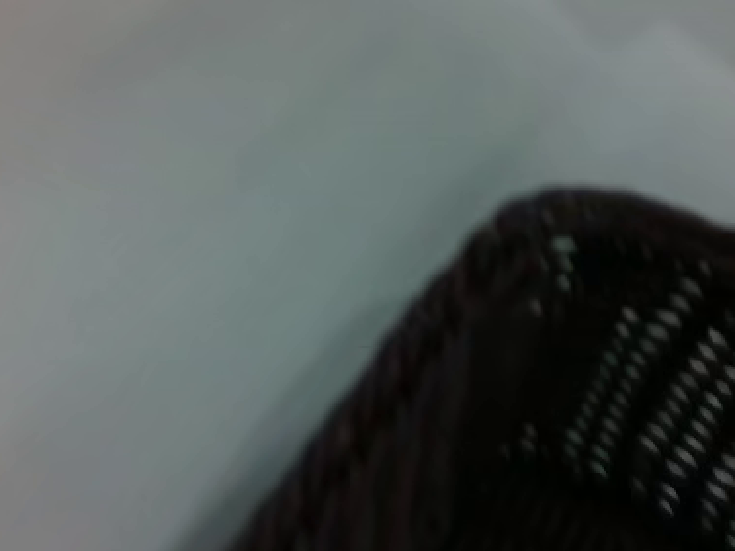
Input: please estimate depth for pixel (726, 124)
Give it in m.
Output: 0.64 metres
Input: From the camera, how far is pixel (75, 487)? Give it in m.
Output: 0.47 metres
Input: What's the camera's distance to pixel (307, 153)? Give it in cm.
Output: 58 centimetres
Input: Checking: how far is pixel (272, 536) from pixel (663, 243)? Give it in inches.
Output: 7 inches
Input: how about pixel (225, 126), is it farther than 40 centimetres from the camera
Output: yes
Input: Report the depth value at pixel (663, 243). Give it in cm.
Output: 45 centimetres
